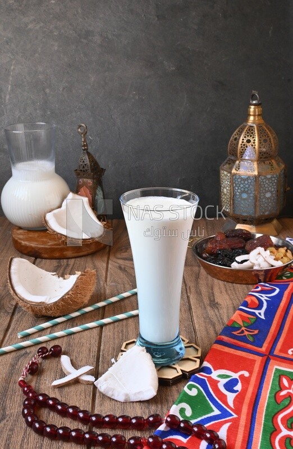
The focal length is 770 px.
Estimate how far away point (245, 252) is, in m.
0.983
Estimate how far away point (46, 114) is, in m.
1.209
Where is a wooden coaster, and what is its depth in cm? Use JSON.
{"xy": [49, 245], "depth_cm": 105.1}
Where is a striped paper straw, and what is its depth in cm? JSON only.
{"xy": [76, 313], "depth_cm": 88.2}
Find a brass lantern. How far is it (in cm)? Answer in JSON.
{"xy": [253, 175], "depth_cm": 108.9}
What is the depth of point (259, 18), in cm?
116.1
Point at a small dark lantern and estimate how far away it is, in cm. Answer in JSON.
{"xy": [90, 176], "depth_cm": 111.4}
